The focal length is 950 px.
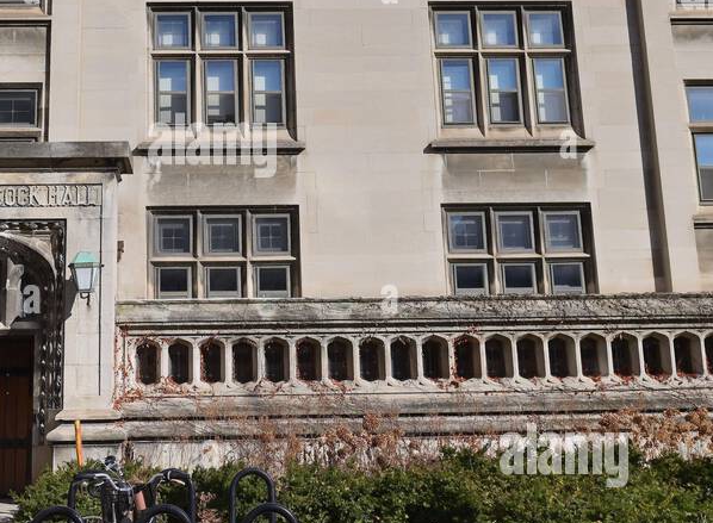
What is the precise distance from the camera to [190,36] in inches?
707

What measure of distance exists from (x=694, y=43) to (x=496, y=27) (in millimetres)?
3850

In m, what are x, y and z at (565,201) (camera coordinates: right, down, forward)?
(3.87, -1.15, 18.66)

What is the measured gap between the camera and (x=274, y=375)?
14.4m

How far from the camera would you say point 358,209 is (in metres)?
17.8

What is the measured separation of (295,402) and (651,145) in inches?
367

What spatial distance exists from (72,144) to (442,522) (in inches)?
295

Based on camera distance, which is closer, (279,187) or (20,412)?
(20,412)

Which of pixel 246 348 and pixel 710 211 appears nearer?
pixel 246 348

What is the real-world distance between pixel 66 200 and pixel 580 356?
8.16 m

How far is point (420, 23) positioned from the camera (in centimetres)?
1855

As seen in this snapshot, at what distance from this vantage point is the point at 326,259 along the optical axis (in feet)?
57.5

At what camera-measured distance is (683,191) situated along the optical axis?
18.8 meters

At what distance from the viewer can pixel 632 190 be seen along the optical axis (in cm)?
1889

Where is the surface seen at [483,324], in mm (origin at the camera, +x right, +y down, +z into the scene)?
(1862, 935, 14883)

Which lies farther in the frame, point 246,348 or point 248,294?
point 248,294

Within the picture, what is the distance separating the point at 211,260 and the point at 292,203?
1.84m

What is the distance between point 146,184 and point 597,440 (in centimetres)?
870

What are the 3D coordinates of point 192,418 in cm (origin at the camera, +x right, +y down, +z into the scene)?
(-232, 221, 1328)

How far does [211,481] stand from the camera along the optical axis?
11.6 meters

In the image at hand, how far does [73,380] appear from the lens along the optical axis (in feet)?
43.8
